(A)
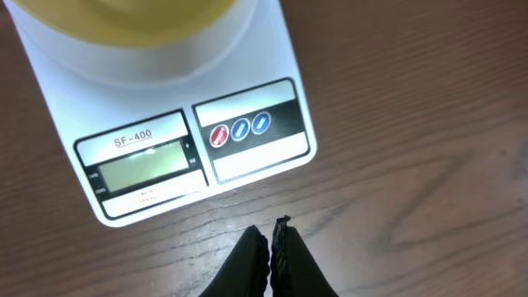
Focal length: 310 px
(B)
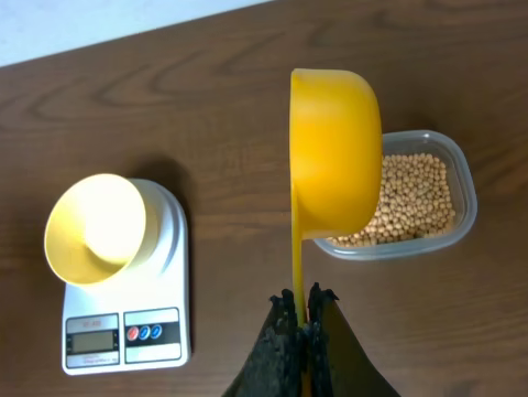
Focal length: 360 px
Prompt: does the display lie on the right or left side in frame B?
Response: Left

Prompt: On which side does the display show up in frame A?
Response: Left

